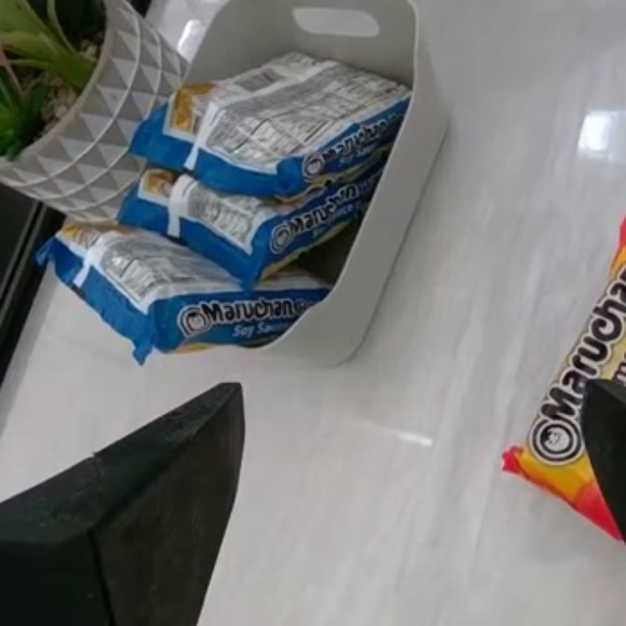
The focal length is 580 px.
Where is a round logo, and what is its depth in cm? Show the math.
Pixel: (553, 439)
Edge pixels: (556, 419), (556, 464)
Size in pixels = 464 - 419 = 45 px
Physical size ≈ 1.9 cm
Depth = focal length · physical size / size in pixels = 580 · 1.9 / 45 = 24.5 cm
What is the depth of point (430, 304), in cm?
32.6
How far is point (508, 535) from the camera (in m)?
0.276
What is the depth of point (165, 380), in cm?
38.6
